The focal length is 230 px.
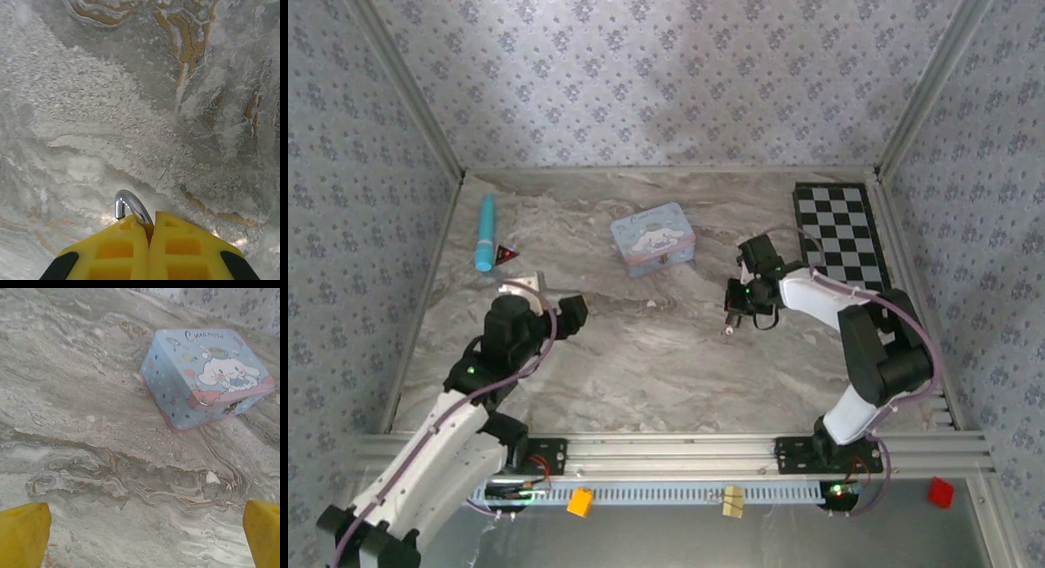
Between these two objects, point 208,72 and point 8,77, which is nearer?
point 208,72

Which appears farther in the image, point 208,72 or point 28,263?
point 28,263

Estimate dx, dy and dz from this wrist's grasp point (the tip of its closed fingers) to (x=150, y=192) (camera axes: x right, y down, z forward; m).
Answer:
(0.001, -0.009, 0.023)

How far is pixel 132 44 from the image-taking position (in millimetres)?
108

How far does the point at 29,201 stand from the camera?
0.487ft

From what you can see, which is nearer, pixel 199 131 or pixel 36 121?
pixel 199 131

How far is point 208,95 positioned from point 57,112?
0.271 ft

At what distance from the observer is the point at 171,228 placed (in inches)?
3.02

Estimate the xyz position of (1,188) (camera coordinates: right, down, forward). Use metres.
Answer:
(-0.094, 0.033, 0.156)

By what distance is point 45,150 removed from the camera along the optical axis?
137 mm

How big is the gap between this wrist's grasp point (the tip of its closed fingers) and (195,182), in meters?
0.031

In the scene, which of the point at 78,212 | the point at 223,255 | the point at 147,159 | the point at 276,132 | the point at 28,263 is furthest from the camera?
the point at 28,263

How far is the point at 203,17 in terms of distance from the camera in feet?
0.313

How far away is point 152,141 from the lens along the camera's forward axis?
0.112 metres

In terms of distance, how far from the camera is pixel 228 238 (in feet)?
0.346

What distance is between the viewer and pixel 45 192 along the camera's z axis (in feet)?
0.467

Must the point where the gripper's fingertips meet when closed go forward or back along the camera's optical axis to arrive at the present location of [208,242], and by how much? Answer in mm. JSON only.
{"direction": "back", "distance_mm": 26}

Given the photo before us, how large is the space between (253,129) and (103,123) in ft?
0.235

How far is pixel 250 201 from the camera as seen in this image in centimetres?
10.0

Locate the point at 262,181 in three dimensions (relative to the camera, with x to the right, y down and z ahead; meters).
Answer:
(0.053, 0.018, 0.096)

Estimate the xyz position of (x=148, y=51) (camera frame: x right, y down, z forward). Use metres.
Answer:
(0.004, -0.041, 0.106)

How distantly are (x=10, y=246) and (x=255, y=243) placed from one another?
159 millimetres

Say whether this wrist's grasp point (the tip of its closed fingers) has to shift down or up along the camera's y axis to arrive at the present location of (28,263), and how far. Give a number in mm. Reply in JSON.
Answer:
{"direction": "down", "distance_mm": 50}

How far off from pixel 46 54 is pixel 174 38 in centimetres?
7.2

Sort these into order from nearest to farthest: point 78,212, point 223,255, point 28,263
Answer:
point 223,255 < point 78,212 < point 28,263

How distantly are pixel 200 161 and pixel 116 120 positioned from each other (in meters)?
0.046

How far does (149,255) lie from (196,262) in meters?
0.013
